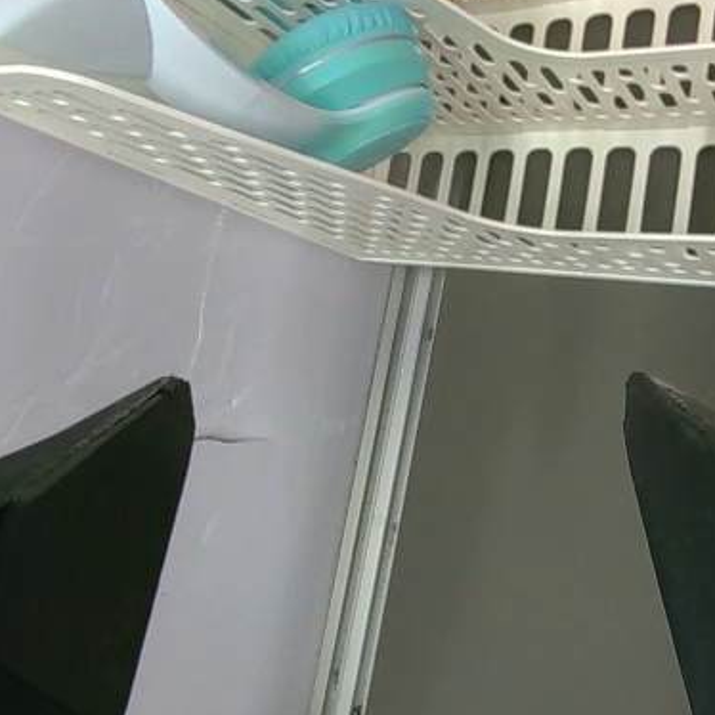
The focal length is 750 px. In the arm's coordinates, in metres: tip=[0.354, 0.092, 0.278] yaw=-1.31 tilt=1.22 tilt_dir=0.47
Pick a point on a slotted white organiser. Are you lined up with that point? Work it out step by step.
Slotted white organiser: pixel (605, 138)
Going straight down, the gripper lands at: (679, 464)
Offset right in the picture ≈ -0.018 m
Offset up in the picture ≈ 0.173 m
Picture right, in the arm's axes = (cos(yaw), sin(yaw)) = (cos(-1.31), sin(-1.31)) = (0.258, -0.966)
Picture up, in the arm's axes = (-sin(yaw), cos(yaw)) = (0.966, 0.258)
Move = offset right · picture right + offset up · picture up = -0.018 · (0.258, -0.966) + 0.173 · (0.966, 0.258) = (0.162, 0.062) m
Target = tip + move = (0.354, 0.092) + (0.162, 0.062) = (0.516, 0.154) m
Length of the move = √(0.162² + 0.062²) = 0.173 m
Lined up (within 0.02 m)? 0.173 ≥ 0.02, so no
